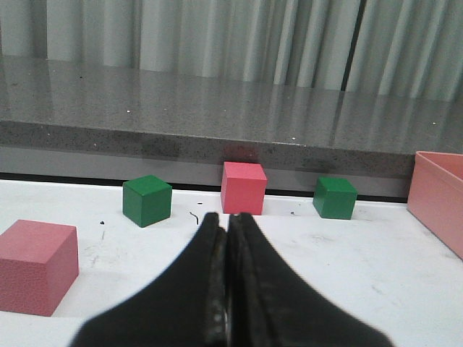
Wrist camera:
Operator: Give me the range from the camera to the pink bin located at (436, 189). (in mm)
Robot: 534 millimeters
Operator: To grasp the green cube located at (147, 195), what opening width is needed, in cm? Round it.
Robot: 6 centimeters
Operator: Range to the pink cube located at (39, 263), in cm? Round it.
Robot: 30 centimeters
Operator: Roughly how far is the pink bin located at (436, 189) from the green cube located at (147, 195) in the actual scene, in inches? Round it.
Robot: 17 inches
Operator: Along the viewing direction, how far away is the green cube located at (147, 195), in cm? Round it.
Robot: 46 centimeters
